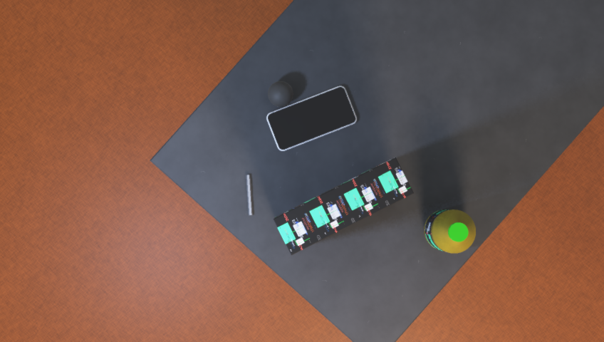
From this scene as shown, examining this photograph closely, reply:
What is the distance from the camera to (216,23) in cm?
294.0

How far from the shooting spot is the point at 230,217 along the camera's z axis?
199.7cm

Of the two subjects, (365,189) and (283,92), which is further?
(283,92)

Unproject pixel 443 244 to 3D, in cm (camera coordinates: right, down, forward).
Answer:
(22.4, 11.6, 187.5)

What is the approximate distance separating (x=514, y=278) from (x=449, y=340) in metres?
0.223

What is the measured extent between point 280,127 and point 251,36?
0.985 meters

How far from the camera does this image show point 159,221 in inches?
115.10

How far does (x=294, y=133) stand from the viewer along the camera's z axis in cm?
199.4

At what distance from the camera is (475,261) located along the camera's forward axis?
293.1 centimetres

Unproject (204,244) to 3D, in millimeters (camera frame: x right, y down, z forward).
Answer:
(-240, 180, 2923)

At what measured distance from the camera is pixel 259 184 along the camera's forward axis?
1.999 meters

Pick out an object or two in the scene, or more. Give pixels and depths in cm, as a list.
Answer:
- bottle (450, 231): 183.8 cm

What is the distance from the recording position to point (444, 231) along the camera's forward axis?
6.111ft

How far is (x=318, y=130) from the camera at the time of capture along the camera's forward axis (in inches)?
78.54

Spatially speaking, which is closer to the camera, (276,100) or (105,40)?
(276,100)

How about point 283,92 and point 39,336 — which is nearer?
point 283,92

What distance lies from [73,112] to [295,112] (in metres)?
1.087

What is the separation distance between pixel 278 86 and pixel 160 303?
3.624ft
